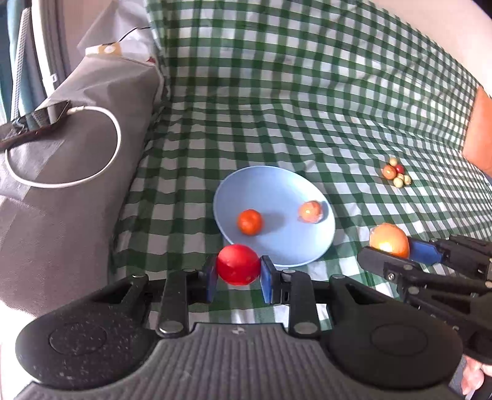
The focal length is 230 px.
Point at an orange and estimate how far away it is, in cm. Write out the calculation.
Position in the image: (250, 221)
Edge pixels: (236, 222), (262, 222)
Span in pixels = 262 - 236 = 26 px
Physical span: about 3.6 cm
Depth = focal length * physical span / span in pixels = 230 * 3.6 / 26 = 31.8 cm
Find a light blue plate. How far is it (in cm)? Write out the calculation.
Position in the image: (275, 192)
Edge pixels: (218, 186), (331, 242)
Span in pixels = sqrt((331 - 218)^2 + (242 - 186)^2) = 126 px
Physical span: about 19.2 cm
Depth = focal length * physical span / span in pixels = 230 * 19.2 / 126 = 35.0 cm
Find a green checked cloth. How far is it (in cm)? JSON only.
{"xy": [320, 90], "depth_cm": 59.0}
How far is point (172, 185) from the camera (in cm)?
36.9
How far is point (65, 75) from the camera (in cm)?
59.8
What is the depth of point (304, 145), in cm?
50.1
